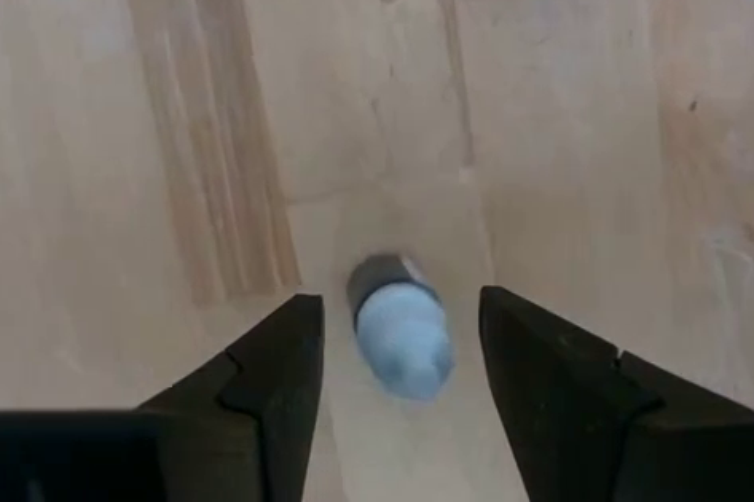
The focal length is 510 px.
[request] Fingertips to the small white-capped bottle located at (400, 325): how far, in cm? Roughly is fine. Reply in plain English.
[reply] Distance from the fingertips to the small white-capped bottle located at (400, 325): 2 cm.
